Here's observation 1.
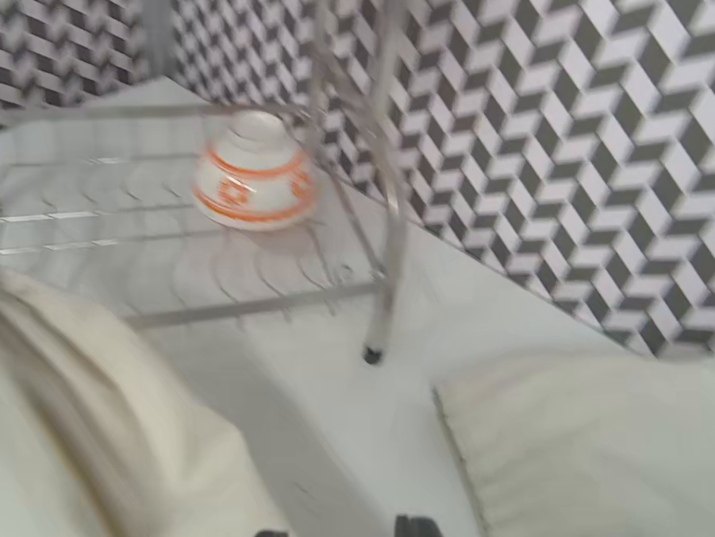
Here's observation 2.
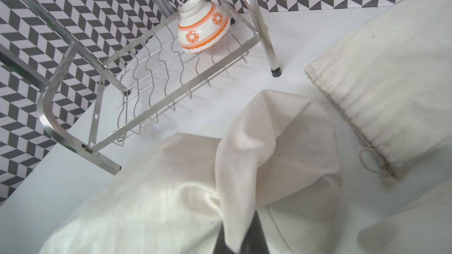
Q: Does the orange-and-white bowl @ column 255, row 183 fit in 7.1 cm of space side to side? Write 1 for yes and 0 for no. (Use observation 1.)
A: 0
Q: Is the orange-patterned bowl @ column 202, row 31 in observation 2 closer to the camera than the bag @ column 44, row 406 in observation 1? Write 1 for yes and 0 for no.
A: 0
